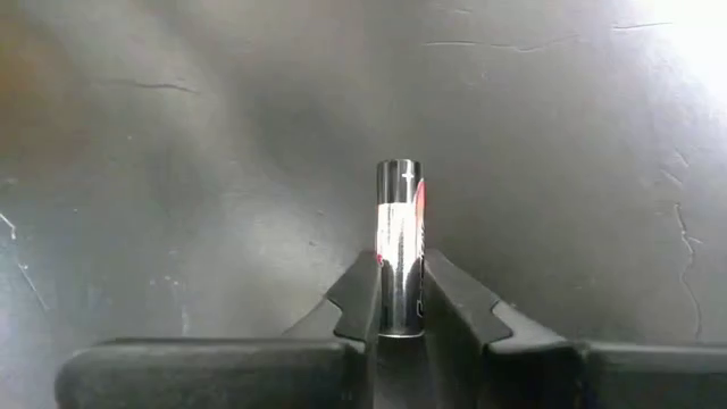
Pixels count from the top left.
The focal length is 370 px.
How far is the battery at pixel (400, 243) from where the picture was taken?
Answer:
It's about 9.9cm away.
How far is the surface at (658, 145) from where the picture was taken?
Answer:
It's about 10.1cm away.
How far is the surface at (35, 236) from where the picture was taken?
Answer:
It's about 11.7cm away.
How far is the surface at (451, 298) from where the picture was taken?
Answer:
It's about 7.5cm away.
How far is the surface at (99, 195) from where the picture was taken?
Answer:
It's about 11.8cm away.
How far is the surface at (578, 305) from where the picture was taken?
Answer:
It's about 9.5cm away.
